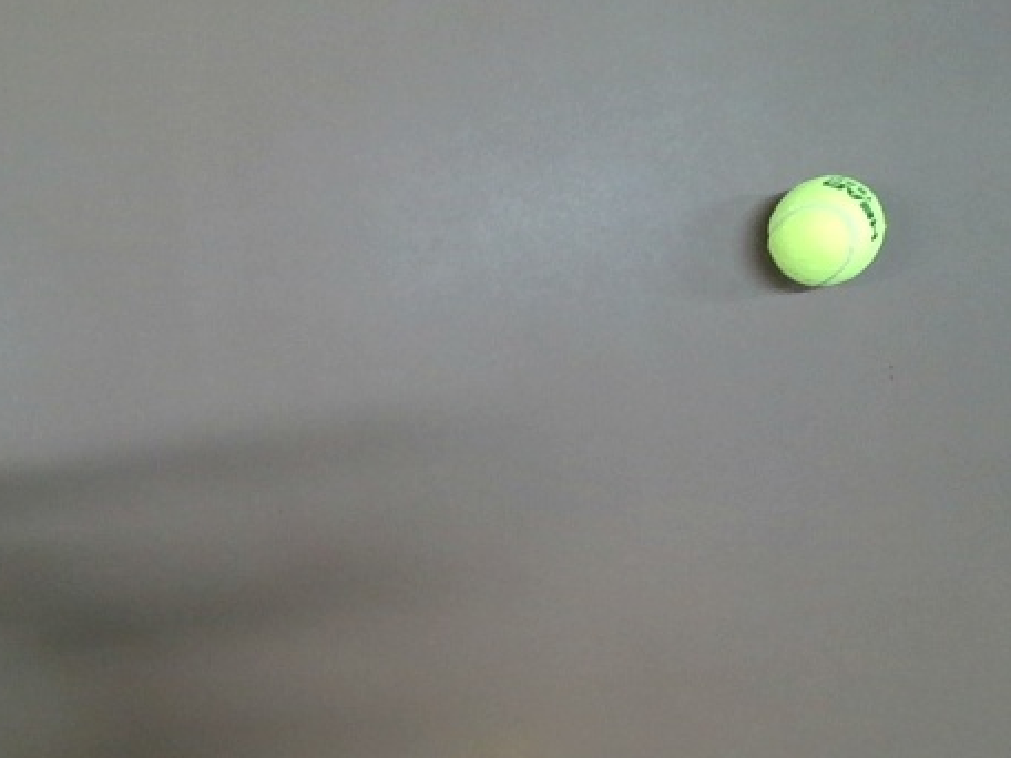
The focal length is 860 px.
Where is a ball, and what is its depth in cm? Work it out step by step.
Pixel: (825, 224)
Endpoints: (789, 192), (864, 268)
Apparent span = √((864 - 789)² + (268 - 192)²) = 107 px
Real span ≈ 6.5 cm
Distance = focal length × real span / apparent span = 860 × 6.5 / 107 = 52.2 cm
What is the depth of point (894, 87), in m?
0.55
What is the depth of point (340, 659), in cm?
62.7
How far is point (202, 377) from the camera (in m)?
0.59
